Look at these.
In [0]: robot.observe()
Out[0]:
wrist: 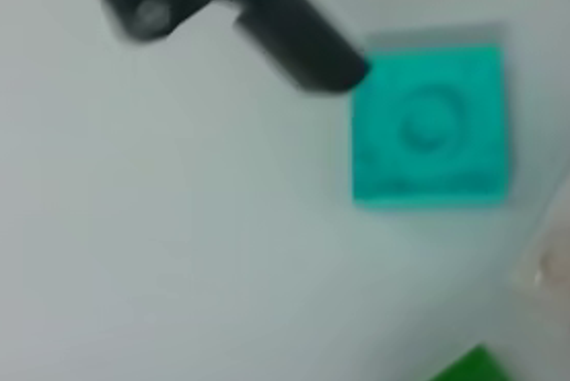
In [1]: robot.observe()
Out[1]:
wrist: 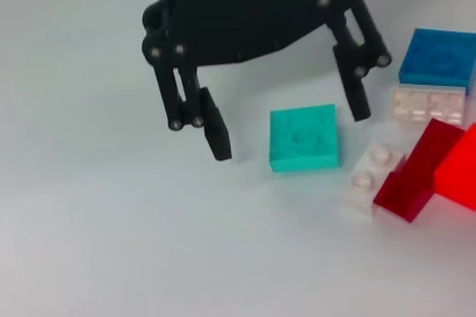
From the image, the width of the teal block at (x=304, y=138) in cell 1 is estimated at 3.3 centimetres.
